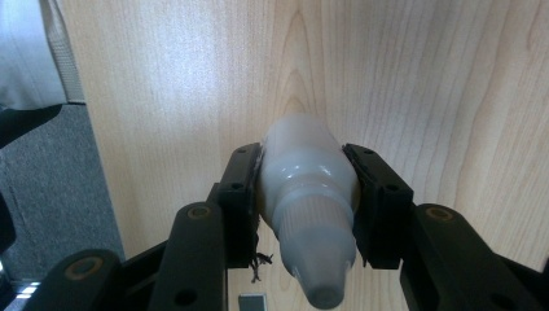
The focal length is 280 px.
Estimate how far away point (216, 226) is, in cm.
6.7
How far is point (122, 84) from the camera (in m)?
0.163
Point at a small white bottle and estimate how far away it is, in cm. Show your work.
Location: (308, 195)
Endpoints: (262, 211), (354, 211)
Size in pixels = 354 - 262 = 92 px
True size ≈ 2.6 cm
Distance = focal length · true size / size in pixels = 280 · 2.6 / 92 = 7.9 cm
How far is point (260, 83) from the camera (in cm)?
16.3
